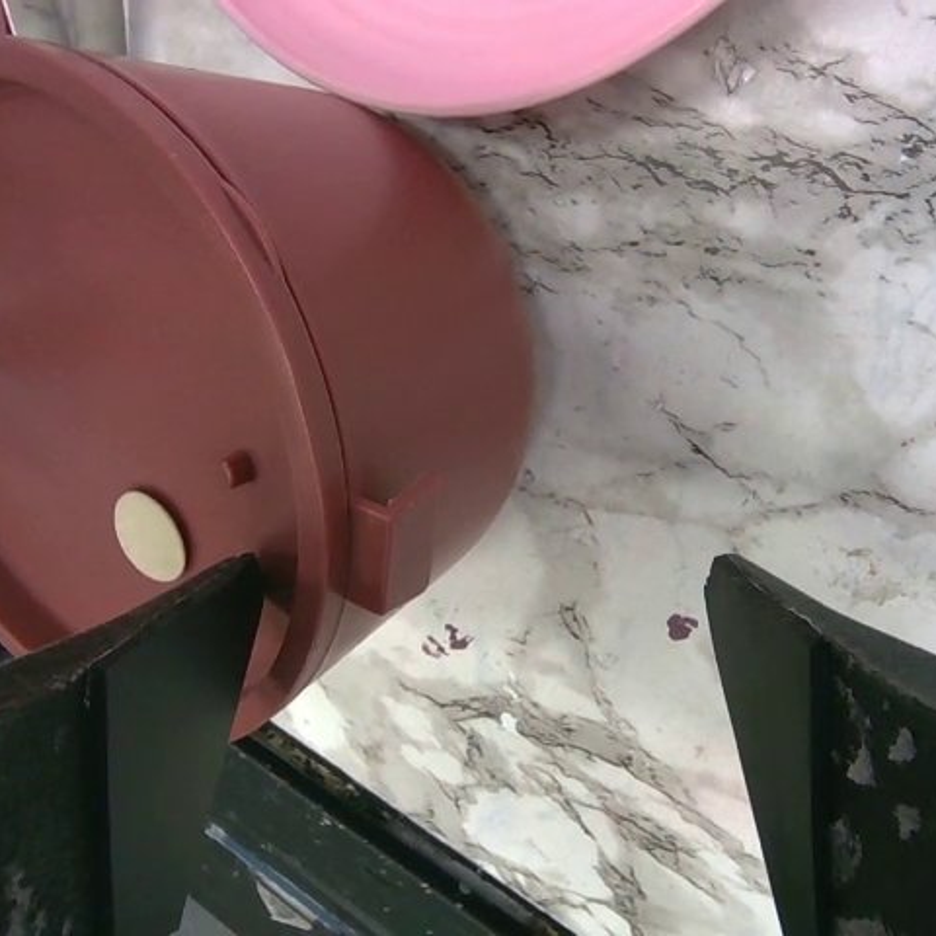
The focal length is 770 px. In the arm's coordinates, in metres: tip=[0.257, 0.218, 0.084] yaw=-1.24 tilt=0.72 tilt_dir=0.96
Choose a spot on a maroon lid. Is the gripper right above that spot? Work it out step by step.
Maroon lid: pixel (63, 225)
Where the gripper would land: (618, 472)
Gap right in the picture ≈ -0.076 m
Gap up in the picture ≈ 0.067 m
Picture right, in the arm's axes = (cos(yaw), sin(yaw)) = (cos(-1.24), sin(-1.24)) = (0.325, -0.946)
Picture up, in the arm's axes = (-sin(yaw), cos(yaw)) = (0.946, 0.325)
Move = gap right × picture right + gap up × picture up = -0.076 × (0.325, -0.946) + 0.067 × (0.946, 0.325) = (0.039, 0.094) m
Target = tip + move = (0.257, 0.218) + (0.039, 0.094) = (0.296, 0.312) m
Distance to move = √(0.039² + 0.094²) = 0.102 m
Lined up (within 0.02 m)? 0.102 ≥ 0.02, so no
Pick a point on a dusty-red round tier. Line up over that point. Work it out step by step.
Dusty-red round tier: pixel (244, 312)
Where the gripper would land: (618, 472)
Gap right in the picture ≈ -0.029 m
Gap up in the picture ≈ 0.052 m
Picture right, in the arm's axes = (cos(yaw), sin(yaw)) = (cos(-1.24), sin(-1.24)) = (0.325, -0.946)
Picture up, in the arm's axes = (-sin(yaw), cos(yaw)) = (0.946, 0.325)
Move = gap right × picture right + gap up × picture up = -0.029 × (0.325, -0.946) + 0.052 × (0.946, 0.325) = (0.040, 0.044) m
Target = tip + move = (0.257, 0.218) + (0.040, 0.044) = (0.297, 0.262) m
Distance to move = √(0.040² + 0.044²) = 0.059 m
Already lined up (within 0.02 m)? 0.059 ≥ 0.02, so no
